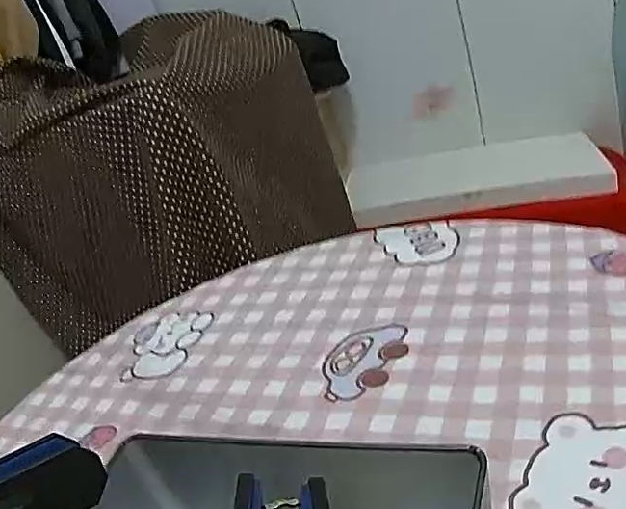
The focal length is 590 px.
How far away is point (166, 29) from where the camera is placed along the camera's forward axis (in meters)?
1.258

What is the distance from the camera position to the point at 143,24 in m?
1.340

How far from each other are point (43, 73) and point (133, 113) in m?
0.488

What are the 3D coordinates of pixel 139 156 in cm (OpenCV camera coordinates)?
(-24.2, -14.3, 81.3)

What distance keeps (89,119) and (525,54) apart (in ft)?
3.463

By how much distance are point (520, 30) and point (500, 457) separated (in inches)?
52.88

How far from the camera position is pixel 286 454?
0.201 m

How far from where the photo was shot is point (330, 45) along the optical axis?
4.385ft

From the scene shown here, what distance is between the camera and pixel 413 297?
1.259ft

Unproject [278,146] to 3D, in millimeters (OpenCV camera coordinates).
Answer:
(-57, -189, 1024)

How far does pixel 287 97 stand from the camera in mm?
1073

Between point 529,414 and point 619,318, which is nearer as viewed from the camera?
point 529,414

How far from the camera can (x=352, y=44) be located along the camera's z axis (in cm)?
144.0

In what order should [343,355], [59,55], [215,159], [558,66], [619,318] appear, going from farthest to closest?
[558,66], [59,55], [215,159], [343,355], [619,318]

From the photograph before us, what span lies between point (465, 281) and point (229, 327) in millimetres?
166

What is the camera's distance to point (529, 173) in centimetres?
128.2

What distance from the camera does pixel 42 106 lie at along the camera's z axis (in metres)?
0.911

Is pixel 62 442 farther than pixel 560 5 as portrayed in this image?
No

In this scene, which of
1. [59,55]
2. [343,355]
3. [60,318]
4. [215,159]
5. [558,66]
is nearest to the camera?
[343,355]

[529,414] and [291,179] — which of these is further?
[291,179]

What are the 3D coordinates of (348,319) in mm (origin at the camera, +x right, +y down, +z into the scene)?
(23, 42, 383)

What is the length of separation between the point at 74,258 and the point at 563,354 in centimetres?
85.5

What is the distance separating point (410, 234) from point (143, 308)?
0.616m
